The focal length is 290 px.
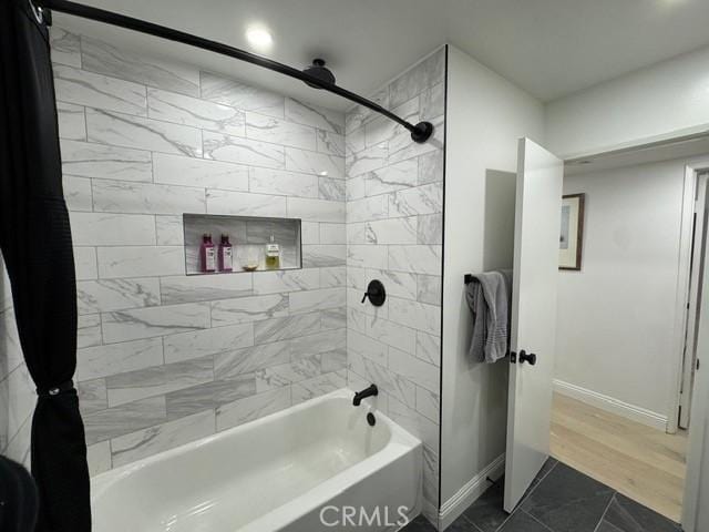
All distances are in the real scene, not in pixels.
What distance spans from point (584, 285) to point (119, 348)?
11.3ft

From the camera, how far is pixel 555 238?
1792 millimetres

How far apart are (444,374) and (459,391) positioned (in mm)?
178

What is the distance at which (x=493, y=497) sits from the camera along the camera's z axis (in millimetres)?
1700

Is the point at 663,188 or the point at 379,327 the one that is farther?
the point at 663,188

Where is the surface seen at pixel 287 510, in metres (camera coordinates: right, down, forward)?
(-0.27, 0.98, 1.16)

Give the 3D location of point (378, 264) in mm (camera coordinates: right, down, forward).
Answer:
(148, -10, 1787)

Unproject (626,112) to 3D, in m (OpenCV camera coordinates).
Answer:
(1.46, -0.83, 1.55)

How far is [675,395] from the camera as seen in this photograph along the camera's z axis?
2.18 metres

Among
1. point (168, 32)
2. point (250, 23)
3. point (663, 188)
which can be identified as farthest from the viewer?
point (663, 188)

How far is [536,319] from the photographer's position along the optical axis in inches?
65.3

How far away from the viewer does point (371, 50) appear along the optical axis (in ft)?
4.50

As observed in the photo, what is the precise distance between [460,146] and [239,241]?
134 cm

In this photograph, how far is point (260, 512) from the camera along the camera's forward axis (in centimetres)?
156

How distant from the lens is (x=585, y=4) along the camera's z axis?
3.61 ft

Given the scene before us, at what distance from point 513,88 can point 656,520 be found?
2468 millimetres

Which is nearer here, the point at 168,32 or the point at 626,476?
the point at 168,32

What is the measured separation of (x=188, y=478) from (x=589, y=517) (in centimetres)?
216

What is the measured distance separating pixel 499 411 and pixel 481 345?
2.09 ft

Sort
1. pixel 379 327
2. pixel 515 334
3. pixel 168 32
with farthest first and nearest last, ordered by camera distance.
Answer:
1. pixel 379 327
2. pixel 515 334
3. pixel 168 32

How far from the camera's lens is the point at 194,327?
1.54 metres

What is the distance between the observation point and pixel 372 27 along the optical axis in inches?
47.9

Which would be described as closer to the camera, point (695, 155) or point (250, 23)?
point (250, 23)
